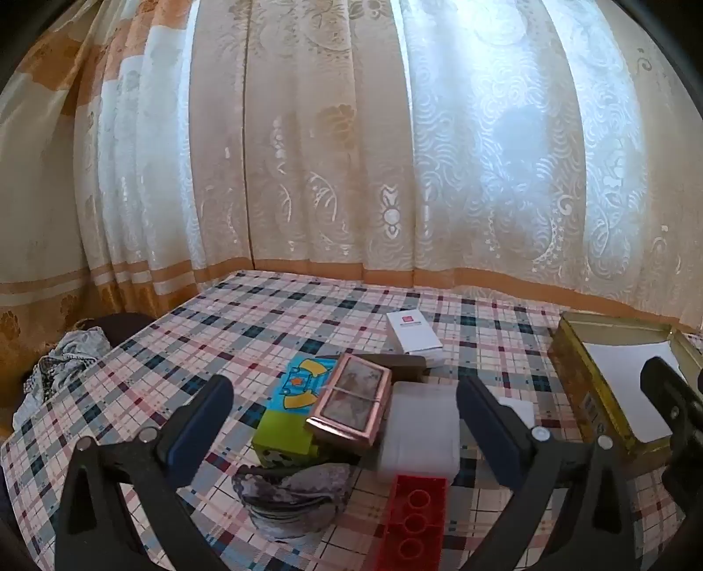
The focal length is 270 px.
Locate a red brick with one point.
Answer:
[411, 522]

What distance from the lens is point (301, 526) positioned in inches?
3.99

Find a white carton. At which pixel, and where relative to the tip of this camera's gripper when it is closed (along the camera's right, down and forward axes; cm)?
(413, 336), offset (7.0, 0.1, 13.0)

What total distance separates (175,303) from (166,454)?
65.9cm

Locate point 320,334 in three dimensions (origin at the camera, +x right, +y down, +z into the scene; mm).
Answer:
(-27, 40, 318)

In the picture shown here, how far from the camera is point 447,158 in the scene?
0.312 meters

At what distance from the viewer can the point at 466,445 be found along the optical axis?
16.7cm

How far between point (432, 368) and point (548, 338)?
0.183 m

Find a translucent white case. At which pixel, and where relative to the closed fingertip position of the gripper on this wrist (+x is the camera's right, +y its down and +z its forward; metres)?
(419, 428), offset (0.052, 0.053, 0.033)

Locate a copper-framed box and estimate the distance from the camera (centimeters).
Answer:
(349,406), 16.3 centimeters

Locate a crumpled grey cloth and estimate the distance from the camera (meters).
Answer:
(291,494), 0.116 meters

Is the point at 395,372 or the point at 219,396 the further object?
the point at 395,372

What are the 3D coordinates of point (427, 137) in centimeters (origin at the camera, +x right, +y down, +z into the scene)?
(11.1, -21.7, 29.8)

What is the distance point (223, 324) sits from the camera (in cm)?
34.2

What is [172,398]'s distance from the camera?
0.702 feet

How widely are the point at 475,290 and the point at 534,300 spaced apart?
0.107 m

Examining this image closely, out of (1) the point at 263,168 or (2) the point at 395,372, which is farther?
(1) the point at 263,168

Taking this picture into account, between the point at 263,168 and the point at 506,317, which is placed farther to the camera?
the point at 263,168

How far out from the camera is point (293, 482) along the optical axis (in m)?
0.123

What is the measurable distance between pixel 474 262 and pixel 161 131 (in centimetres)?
69.8

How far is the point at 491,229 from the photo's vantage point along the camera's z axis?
1.183 feet

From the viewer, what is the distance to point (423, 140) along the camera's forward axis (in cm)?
30.2
